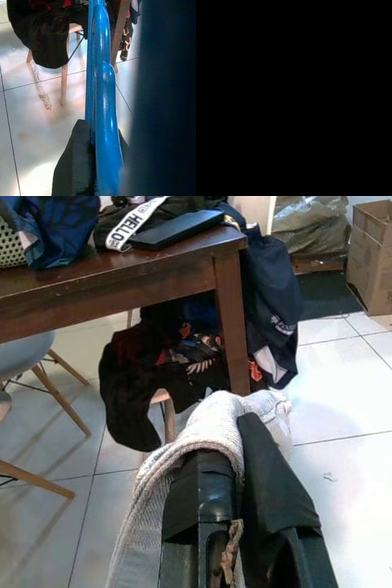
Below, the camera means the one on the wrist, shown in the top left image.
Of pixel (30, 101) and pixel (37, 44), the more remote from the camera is pixel (30, 101).
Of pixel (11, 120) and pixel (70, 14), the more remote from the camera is pixel (11, 120).
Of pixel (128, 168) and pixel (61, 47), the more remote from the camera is pixel (61, 47).
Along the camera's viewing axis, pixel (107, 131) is 6.7 cm out.
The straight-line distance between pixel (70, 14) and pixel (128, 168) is 64.7 cm.
